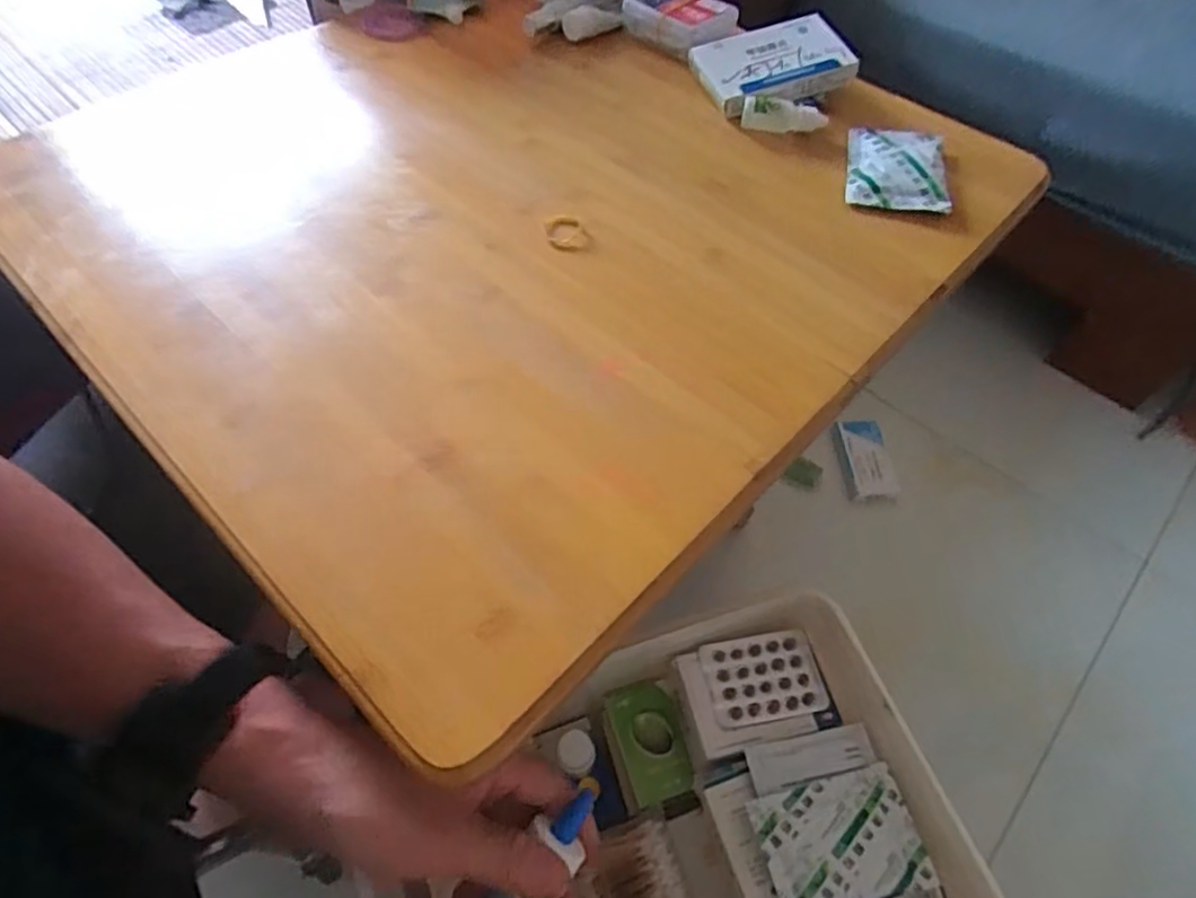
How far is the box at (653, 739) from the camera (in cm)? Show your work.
Edges: (633, 683), (665, 807)
Physical size ≈ 9.4 cm
Size in pixels = √((665 - 633)² + (807 - 683)²) = 128 px
Focal length ≈ 680 px
Depth = focal length × physical size / size in pixels = 680 × 9.4 / 128 = 49.9 cm
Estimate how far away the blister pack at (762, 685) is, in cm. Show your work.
Edges: (707, 690), (817, 668)
Physical size ≈ 7.8 cm
Size in pixels = √((817 - 707)² + (690 - 668)²) = 112 px
Depth = focal length × physical size / size in pixels = 680 × 7.8 / 112 = 47.4 cm
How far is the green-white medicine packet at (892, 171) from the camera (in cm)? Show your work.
Edges: (846, 173), (946, 173)
Physical size ≈ 7.2 cm
Size in pixels = 946 - 846 = 100 px
Depth = focal length × physical size / size in pixels = 680 × 7.2 / 100 = 49.0 cm
